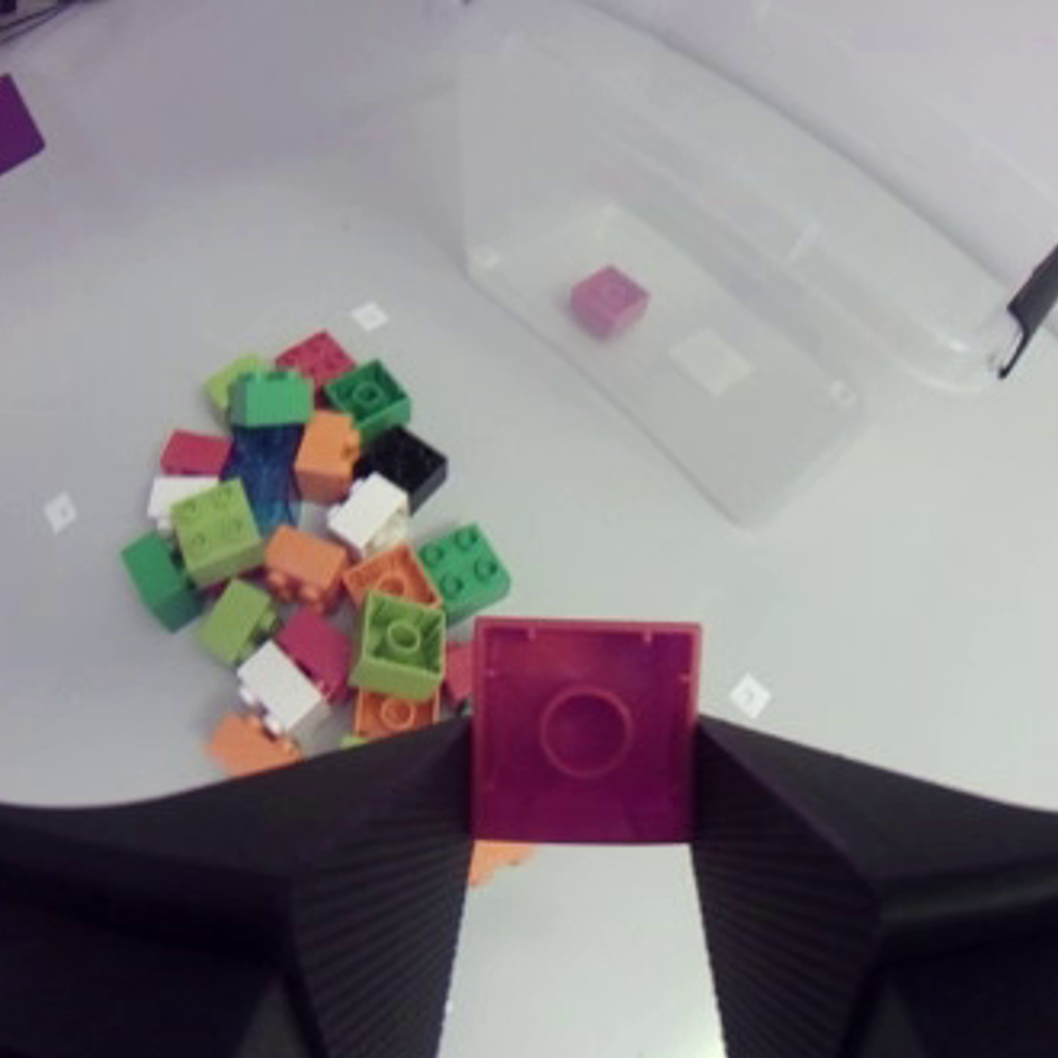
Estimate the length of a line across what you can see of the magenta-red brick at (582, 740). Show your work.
True size: about 3.3 cm
Endpoints: (579, 845), (586, 620)
Size in pixels = sqrt((586 - 579)^2 + (845 - 620)^2) = 225 px
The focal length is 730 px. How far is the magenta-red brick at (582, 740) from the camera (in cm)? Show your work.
Distance = focal length * true size / size in pixels = 730 * 3.3 / 225 = 10.7 cm
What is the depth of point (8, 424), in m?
0.31
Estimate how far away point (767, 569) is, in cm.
35.6
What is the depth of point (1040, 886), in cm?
3.7
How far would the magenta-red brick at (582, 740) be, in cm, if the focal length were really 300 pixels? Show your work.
Distance = focal length * true size / size in pixels = 300 * 3.3 / 225 = 4.4 cm
